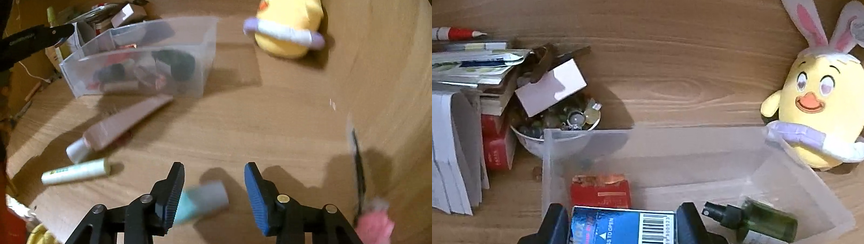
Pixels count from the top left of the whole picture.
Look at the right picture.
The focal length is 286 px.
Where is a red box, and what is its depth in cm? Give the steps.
Position in the image: (600, 194)
Edges: (570, 191), (629, 191)
Apparent size = 629 - 570 = 59 px
True size: about 5.6 cm
Distance = focal length * true size / apparent size = 286 * 5.6 / 59 = 27.1 cm
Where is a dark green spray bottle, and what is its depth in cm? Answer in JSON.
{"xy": [758, 224], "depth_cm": 23.2}
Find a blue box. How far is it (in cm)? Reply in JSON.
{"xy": [623, 243], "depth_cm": 11.7}
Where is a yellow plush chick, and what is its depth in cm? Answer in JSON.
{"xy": [823, 112], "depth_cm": 31.2}
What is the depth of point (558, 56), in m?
0.30
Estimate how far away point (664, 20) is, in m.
0.35
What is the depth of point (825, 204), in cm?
22.1
